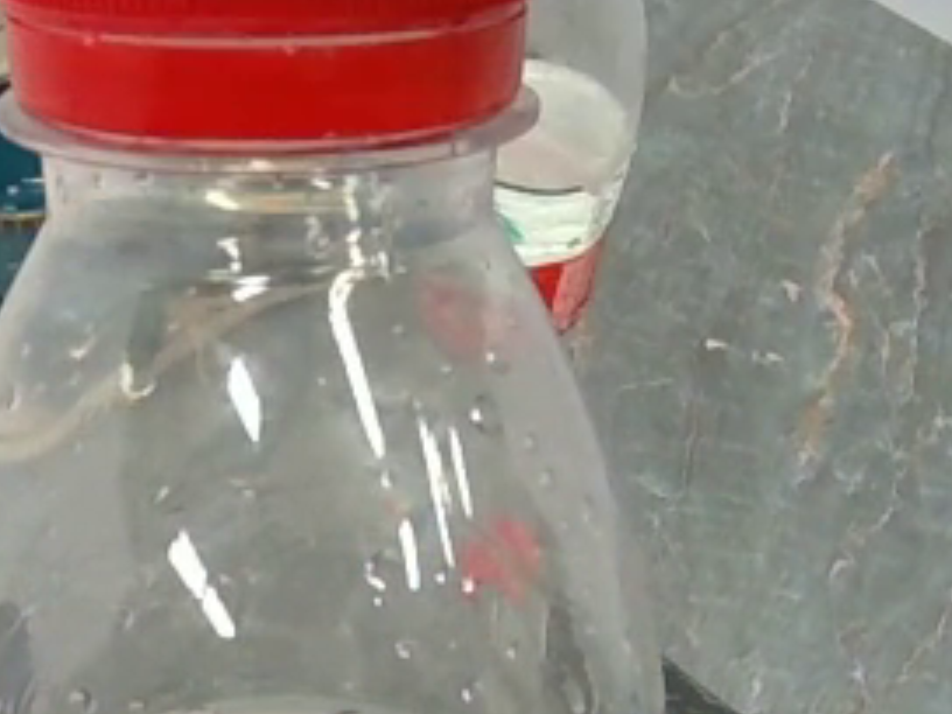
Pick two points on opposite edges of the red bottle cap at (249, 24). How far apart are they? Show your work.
Physical size ≈ 3.0 cm
Edge pixels: (6, 19), (520, 30)
Size in the image = sqrt((520 - 6)^2 + (30 - 19)^2) = 514 px
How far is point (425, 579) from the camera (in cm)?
8.2
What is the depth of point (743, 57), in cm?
65.8
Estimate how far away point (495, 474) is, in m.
0.085
